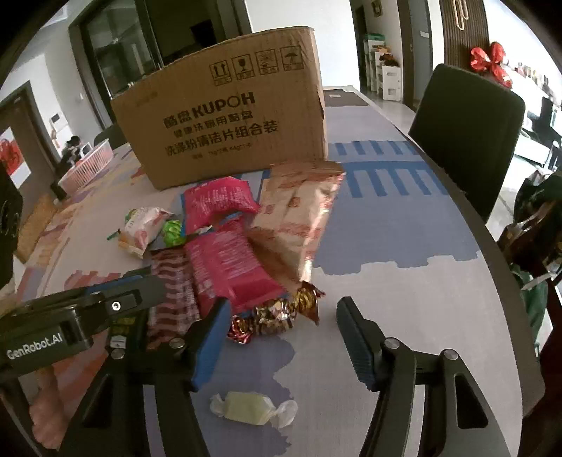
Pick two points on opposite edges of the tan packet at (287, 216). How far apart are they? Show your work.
Actual span ≈ 4.4 cm
Edges: (260, 208), (324, 229)
Span in the image = sqrt((324 - 260)^2 + (229 - 208)^2) = 67 px
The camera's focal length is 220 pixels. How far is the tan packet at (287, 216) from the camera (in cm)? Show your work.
Depth = focal length * actual span / span in the image = 220 * 4.4 / 67 = 14.4 cm
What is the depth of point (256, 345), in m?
0.119
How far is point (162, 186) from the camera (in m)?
0.254
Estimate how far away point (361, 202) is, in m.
0.179
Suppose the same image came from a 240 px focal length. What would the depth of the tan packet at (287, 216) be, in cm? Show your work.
Depth = focal length * actual span / span in the image = 240 * 4.4 / 67 = 15.8 cm
